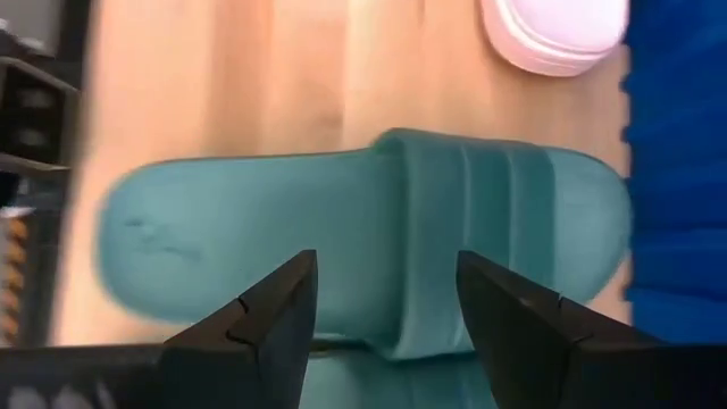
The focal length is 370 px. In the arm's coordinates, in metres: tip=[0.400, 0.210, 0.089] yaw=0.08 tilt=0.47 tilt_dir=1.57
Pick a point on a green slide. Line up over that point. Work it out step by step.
Green slide: at (412, 199)
Going straight down, the gripper lands at: (382, 259)
Offset right in the picture: about 0.011 m
Offset up in the picture: about 0.024 m
Picture right, in the arm's axes = (cos(yaw), sin(yaw)) = (cos(0.08), sin(0.08)) = (0.997, 0.080)
Picture up, in the arm's axes = (-sin(yaw), cos(yaw)) = (-0.080, 0.997)
Move = offset right * picture right + offset up * picture up = 0.011 * (0.997, 0.080) + 0.024 * (-0.080, 0.997) = (0.009, 0.025) m
Goal = tip + move = (0.400, 0.210) + (0.009, 0.025) = (0.409, 0.235) m
Distance to move = sqrt(0.009^2 + 0.025^2) = 0.027 m
Lined up before the move (within 0.02 m)? 0.027 >= 0.02, so no
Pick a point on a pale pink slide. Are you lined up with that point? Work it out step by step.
Pale pink slide: at (553, 35)
Going straight down, the gripper lands at: (382, 259)
Offset right in the picture: about 0.090 m
Offset up in the picture: about 0.111 m
Picture right, in the arm's axes = (cos(yaw), sin(yaw)) = (cos(0.08), sin(0.08)) = (0.997, 0.080)
Picture up, in the arm's axes = (-sin(yaw), cos(yaw)) = (-0.080, 0.997)
Move = offset right * picture right + offset up * picture up = 0.090 * (0.997, 0.080) + 0.111 * (-0.080, 0.997) = (0.081, 0.118) m
Goal = tip + move = (0.400, 0.210) + (0.081, 0.118) = (0.481, 0.328) m
Distance to move = sqrt(0.081^2 + 0.118^2) = 0.143 m
Lined up (within 0.02 m)? 0.143 >= 0.02, so no
